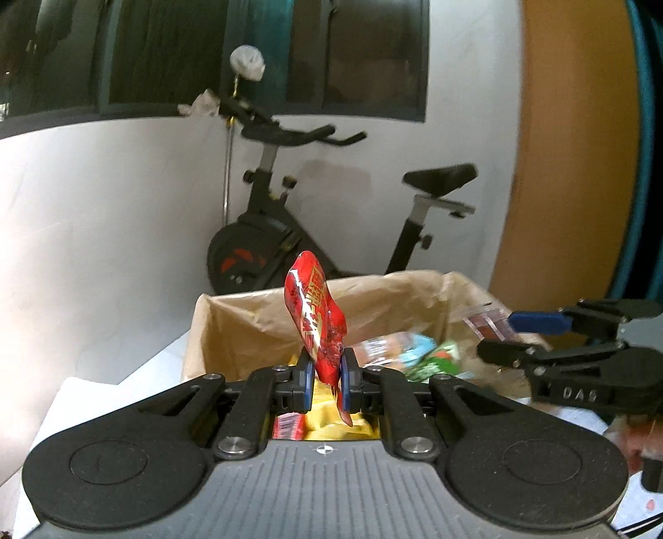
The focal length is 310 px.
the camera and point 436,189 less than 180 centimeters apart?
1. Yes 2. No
1

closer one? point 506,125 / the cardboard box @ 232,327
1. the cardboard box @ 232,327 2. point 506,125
1

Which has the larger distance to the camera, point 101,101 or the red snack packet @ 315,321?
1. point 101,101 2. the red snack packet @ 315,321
1

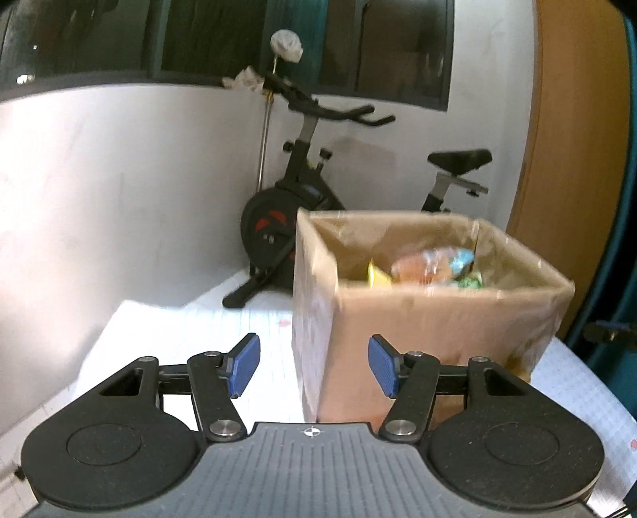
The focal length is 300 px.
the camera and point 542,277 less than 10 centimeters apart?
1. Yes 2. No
2

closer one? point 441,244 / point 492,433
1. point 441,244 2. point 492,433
2

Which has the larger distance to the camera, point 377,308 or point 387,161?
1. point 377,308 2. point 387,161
2

